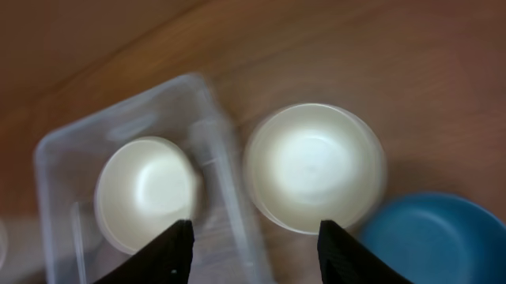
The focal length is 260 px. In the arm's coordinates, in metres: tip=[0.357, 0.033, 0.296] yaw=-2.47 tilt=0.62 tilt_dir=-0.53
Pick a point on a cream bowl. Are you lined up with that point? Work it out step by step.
Cream bowl: at (148, 184)
Spot straight below the gripper: (301, 191)
Gap right in the image ≈ -0.248 m
Gap up in the image ≈ 0.009 m
Image right, in the arm's axes = (cos(yaw), sin(yaw)) = (cos(-2.47), sin(-2.47)) = (-0.783, -0.622)
Image up, in the arm's axes = (-sin(yaw), cos(yaw)) = (0.622, -0.783)
Move = gap right × image right + gap up × image up = -0.248 × (-0.783, -0.622) + 0.009 × (0.622, -0.783) = (0.200, 0.147) m
Target = tip + move = (0.357, 0.033) + (0.200, 0.147) = (0.557, 0.180) m
Length of the move = √(0.200² + 0.147²) = 0.248 m
Lined up (within 0.02 m)? 0.248 ≥ 0.02, so no
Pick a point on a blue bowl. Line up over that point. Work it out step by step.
Blue bowl: at (432, 235)
Spot straight below the gripper: (301, 191)
Gap right in the image ≈ 0.169 m
Gap up in the image ≈ -0.054 m
Image right, in the arm's axes = (cos(yaw), sin(yaw)) = (cos(-2.47), sin(-2.47)) = (-0.783, -0.622)
Image up, in the arm's axes = (-sin(yaw), cos(yaw)) = (0.622, -0.783)
Move = gap right × image right + gap up × image up = 0.169 × (-0.783, -0.622) + (-0.054) × (0.622, -0.783) = (-0.166, -0.063) m
Target = tip + move = (0.357, 0.033) + (-0.166, -0.063) = (0.191, -0.030) m
Length of the move = √((-0.166)² + (-0.063)²) = 0.178 m
Already lined up (within 0.02 m)? 0.178 ≥ 0.02, so no
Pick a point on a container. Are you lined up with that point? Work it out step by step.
Container: at (172, 113)
Spot straight below the gripper: (301, 191)
Gap right in the image ≈ -0.192 m
Gap up in the image ≈ 0.121 m
Image right, in the arm's axes = (cos(yaw), sin(yaw)) = (cos(-2.47), sin(-2.47)) = (-0.783, -0.622)
Image up, in the arm's axes = (-sin(yaw), cos(yaw)) = (0.622, -0.783)
Move = gap right × image right + gap up × image up = -0.192 × (-0.783, -0.622) + 0.121 × (0.622, -0.783) = (0.226, 0.025) m
Target = tip + move = (0.357, 0.033) + (0.226, 0.025) = (0.583, 0.058) m
Length of the move = √(0.226² + 0.025²) = 0.227 m
Lined up (within 0.02 m)? 0.227 ≥ 0.02, so no
